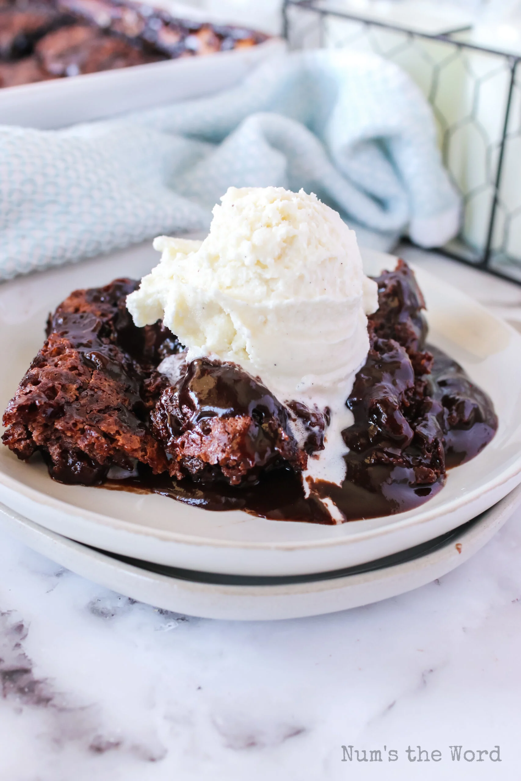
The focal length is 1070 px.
Query: Which object is bigger overall: the scoop of vanilla ice cream seen at 272,304 or the brownie chunk seen at 411,398? Tell me briefly.
Result: Larger one: the scoop of vanilla ice cream.
Query: Ignore everything else; how wide is the scoop of vanilla ice cream seen at 272,304 in cm? Roughly is fine. Tell me briefly.
Result: Around 6 centimeters across.
Query: Give me the direct distance from the scoop of vanilla ice cream seen at 272,304 to the brownie chunk seen at 411,398. [cm] Roughly is fine. Tell me briefly.
Result: Around 6 centimeters.
Query: Please work out how wide the brownie chunk seen at 411,398 is. [cm] Roughly is fine. Tell me briefly.
Result: Just about 4 centimeters.
